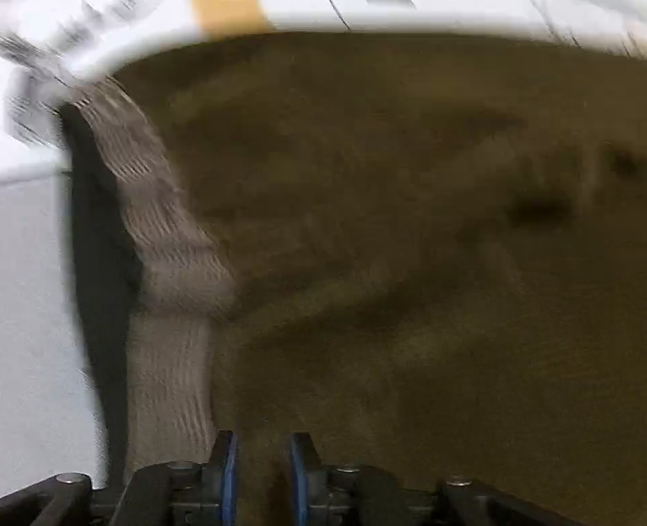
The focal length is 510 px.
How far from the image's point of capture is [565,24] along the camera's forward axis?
0.483 m

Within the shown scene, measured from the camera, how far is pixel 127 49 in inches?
12.50

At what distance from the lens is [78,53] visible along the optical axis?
0.309 m

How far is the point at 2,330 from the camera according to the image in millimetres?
191

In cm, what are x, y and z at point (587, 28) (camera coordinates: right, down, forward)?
(32.1, -28.7, 49.5)

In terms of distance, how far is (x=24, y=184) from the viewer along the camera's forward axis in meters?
0.238

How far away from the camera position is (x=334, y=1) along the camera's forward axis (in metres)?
0.396

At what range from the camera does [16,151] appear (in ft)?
0.822

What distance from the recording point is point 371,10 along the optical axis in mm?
398

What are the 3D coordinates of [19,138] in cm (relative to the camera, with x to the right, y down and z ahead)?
(-17.9, -8.1, 25.7)

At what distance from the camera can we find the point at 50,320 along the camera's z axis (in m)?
0.198
